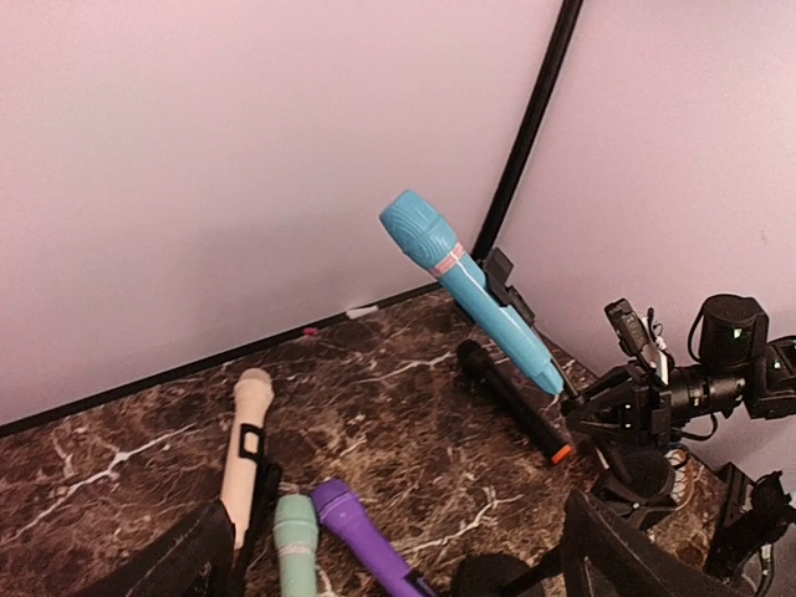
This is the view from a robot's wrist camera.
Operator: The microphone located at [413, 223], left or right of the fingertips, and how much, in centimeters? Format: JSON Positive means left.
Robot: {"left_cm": -1.7}
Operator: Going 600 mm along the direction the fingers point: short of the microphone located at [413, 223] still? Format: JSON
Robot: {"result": false}
